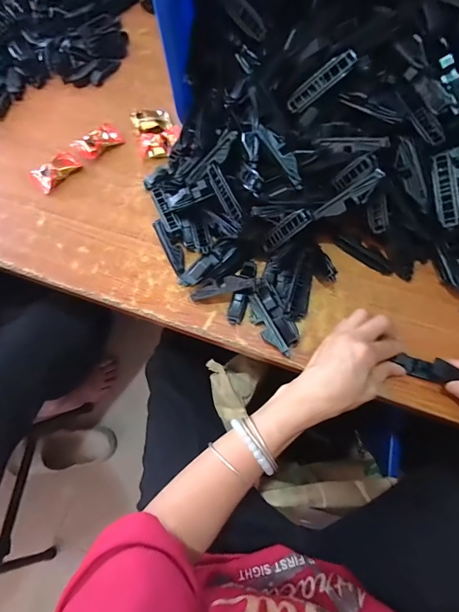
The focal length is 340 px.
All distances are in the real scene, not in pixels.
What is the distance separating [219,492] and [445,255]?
342 millimetres

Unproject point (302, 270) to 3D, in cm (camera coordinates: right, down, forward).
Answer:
(8.1, -4.0, 37.7)

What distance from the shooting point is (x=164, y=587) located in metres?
0.229

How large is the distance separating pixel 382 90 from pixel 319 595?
1.680ft

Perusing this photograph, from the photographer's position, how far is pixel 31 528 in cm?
79.8

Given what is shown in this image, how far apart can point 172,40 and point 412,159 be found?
0.902 ft

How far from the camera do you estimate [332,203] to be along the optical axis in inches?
14.14

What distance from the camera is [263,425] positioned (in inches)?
12.69

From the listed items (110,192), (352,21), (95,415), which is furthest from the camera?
(95,415)

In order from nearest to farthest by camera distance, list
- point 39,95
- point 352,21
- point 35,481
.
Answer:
1. point 352,21
2. point 39,95
3. point 35,481

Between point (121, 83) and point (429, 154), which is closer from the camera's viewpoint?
point (429, 154)

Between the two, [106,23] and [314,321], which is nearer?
[314,321]

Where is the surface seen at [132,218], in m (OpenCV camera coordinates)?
(-0.126, -0.114, 0.439)

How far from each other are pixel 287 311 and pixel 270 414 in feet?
0.356

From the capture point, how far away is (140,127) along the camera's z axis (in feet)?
1.531

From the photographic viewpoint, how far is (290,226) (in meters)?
0.367

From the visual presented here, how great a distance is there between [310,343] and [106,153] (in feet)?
1.244

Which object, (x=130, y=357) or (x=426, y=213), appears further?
(x=130, y=357)

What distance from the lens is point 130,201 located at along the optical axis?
1.464ft

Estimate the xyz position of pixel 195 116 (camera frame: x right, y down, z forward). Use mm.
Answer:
(-41, -231, 413)

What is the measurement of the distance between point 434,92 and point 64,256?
17.66 inches

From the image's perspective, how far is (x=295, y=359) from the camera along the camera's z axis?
1.221 ft

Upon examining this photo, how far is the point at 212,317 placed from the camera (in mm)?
394
